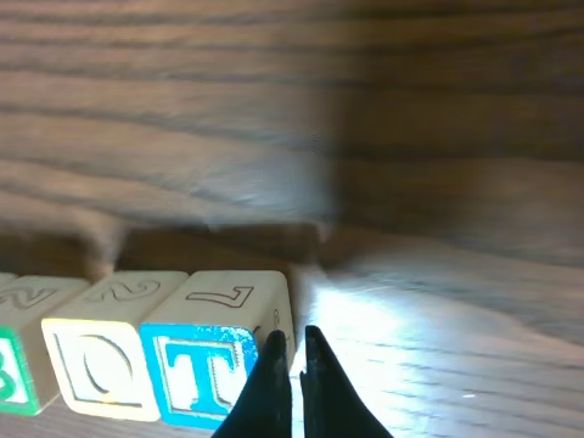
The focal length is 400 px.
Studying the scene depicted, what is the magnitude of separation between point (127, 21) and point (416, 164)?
0.278 ft

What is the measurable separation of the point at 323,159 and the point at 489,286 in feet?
0.177

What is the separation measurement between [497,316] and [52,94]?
140 millimetres

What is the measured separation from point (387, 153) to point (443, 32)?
2.9cm

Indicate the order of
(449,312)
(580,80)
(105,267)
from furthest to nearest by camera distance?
(105,267)
(449,312)
(580,80)

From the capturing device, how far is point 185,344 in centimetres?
9.3

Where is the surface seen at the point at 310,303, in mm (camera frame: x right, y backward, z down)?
(5, -116, 25)

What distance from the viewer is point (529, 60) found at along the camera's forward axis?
8.6 centimetres

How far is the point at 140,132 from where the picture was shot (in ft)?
0.368

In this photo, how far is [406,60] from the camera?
0.300 feet

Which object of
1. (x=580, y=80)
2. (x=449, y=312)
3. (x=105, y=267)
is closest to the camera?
(x=580, y=80)

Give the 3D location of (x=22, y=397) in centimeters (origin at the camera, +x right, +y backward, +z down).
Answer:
(-7.7, -11.0, 5.1)

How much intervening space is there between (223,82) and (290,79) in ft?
0.059

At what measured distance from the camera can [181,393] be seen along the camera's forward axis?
0.097 m

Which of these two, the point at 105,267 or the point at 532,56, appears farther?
the point at 105,267

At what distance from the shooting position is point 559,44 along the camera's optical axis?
0.084 meters

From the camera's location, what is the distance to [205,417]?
98 millimetres

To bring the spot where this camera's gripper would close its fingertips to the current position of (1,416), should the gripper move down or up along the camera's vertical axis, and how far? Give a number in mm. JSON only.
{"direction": "down", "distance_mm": 51}

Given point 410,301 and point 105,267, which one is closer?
point 410,301

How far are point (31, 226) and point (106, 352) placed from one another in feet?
0.201

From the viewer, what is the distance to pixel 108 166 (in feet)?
0.386

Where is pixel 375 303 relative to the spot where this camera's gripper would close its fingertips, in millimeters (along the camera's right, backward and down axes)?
(26, -16, -11)

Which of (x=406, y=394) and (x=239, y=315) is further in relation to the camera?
(x=406, y=394)

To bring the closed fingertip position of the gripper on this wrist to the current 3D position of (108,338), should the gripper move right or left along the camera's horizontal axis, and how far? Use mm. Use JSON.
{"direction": "left", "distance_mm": 44}

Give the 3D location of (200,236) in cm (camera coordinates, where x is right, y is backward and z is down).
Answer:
(-2.7, -11.8, 0.5)

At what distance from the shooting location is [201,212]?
0.378 ft

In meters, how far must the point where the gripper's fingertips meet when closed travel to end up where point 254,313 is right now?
0.013
